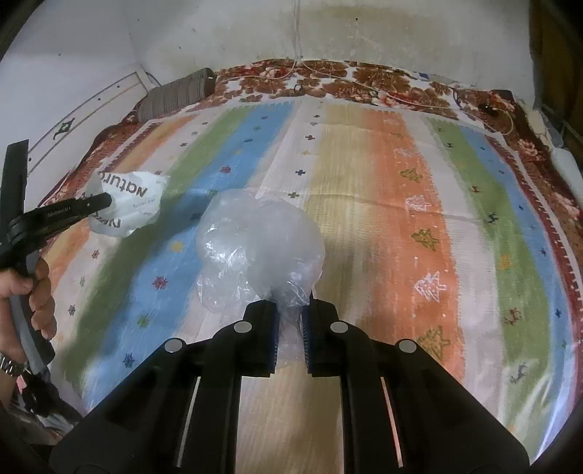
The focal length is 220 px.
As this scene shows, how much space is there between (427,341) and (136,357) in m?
0.332

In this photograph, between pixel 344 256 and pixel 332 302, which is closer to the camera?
pixel 332 302

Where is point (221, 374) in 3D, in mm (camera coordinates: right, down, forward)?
(-20, 42, 54)

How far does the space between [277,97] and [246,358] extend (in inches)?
29.11

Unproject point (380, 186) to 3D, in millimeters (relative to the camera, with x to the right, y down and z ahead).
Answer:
(144, -69, 328)

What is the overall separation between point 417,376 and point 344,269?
20.1 cm

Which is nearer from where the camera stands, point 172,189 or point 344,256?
point 344,256

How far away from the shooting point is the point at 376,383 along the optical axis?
1.93 inches

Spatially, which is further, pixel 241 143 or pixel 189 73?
pixel 189 73

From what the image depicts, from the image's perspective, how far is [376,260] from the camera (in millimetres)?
250

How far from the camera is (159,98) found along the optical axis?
2.529ft

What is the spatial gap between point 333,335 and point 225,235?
9.9 centimetres

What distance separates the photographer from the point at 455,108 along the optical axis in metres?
0.530

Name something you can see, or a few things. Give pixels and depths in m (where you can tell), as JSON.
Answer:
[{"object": "clear crumpled plastic bag", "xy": [261, 247]}, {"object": "white wrapper", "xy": [135, 204], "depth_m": 0.222}]

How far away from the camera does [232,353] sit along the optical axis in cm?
6.3

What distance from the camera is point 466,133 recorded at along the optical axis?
0.450 m

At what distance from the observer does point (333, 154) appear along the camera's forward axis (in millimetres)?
393

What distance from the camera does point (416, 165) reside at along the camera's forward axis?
35.9 centimetres
